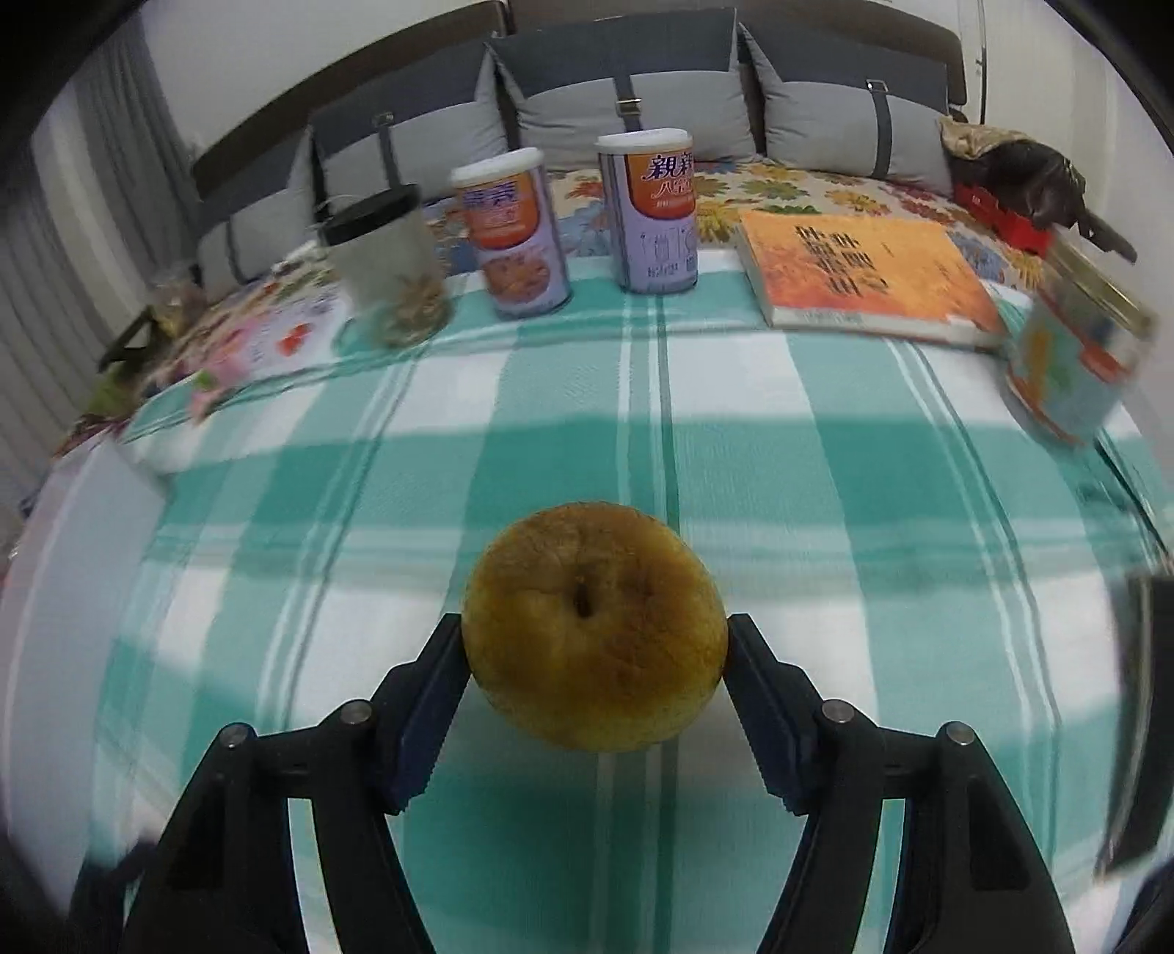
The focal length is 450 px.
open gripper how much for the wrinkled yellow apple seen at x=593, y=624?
5.7 centimetres

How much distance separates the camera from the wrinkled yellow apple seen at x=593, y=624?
8.5 centimetres

